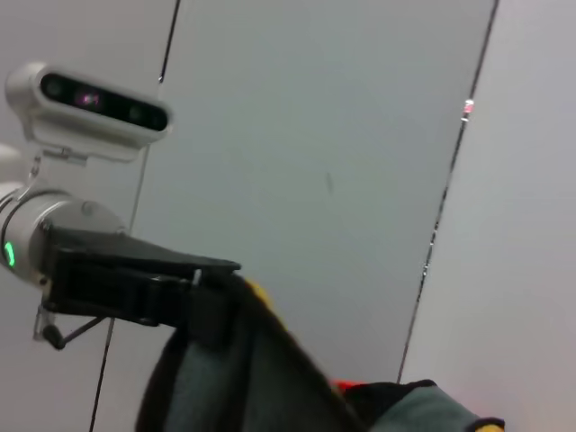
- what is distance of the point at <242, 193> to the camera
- Around 68.7 centimetres.
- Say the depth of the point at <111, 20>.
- Approximately 61.6 centimetres.
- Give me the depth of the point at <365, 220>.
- The camera is 73.6 centimetres from the point at <365, 220>.
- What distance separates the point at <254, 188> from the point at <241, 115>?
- Close to 9.2 centimetres.
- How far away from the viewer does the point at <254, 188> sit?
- About 69.0 centimetres from the camera.
